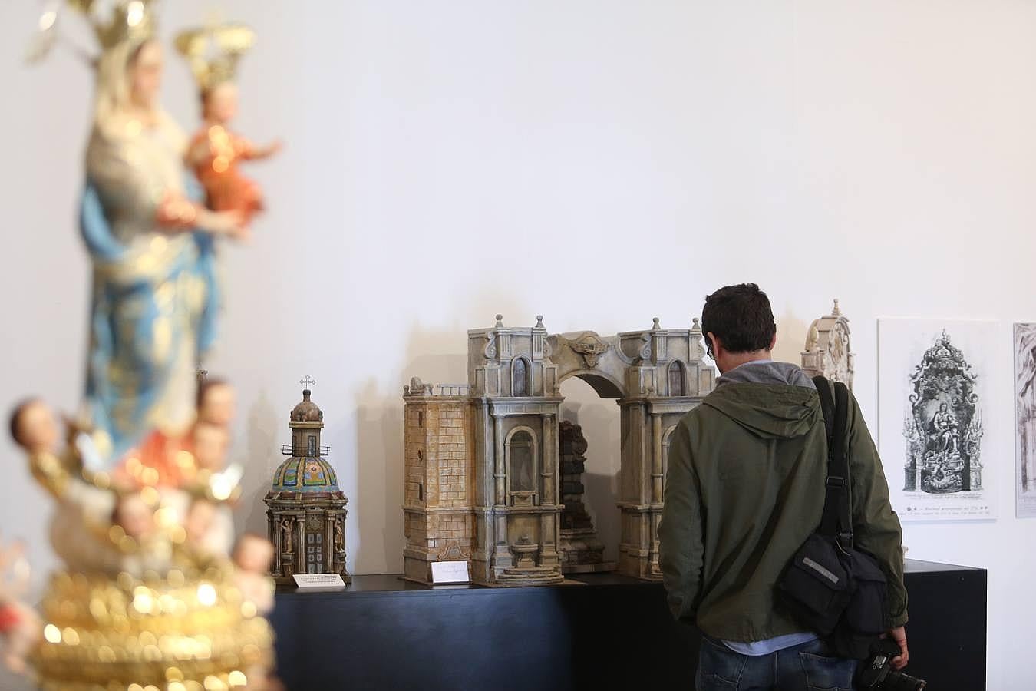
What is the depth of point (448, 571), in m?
4.750
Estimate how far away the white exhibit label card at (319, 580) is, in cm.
458.2
